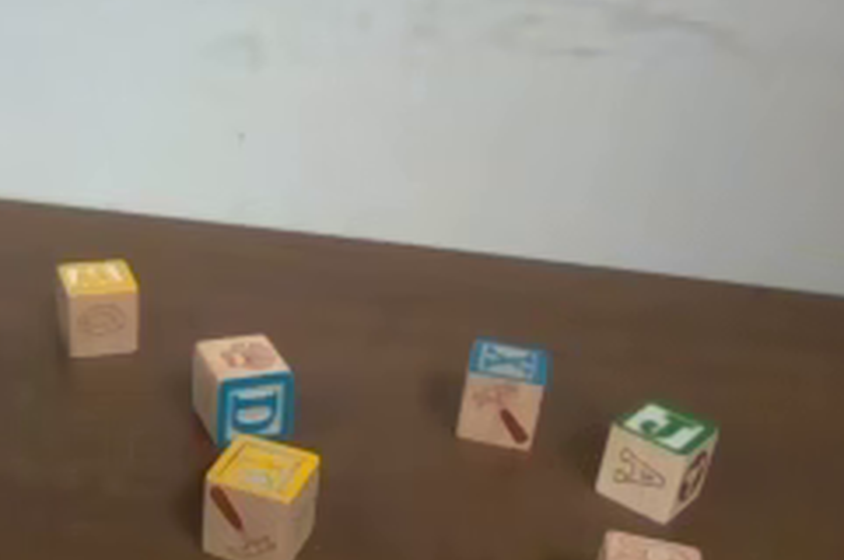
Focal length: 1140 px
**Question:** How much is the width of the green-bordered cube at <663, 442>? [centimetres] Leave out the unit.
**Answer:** 3.7

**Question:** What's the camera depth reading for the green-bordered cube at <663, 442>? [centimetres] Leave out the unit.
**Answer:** 41.8

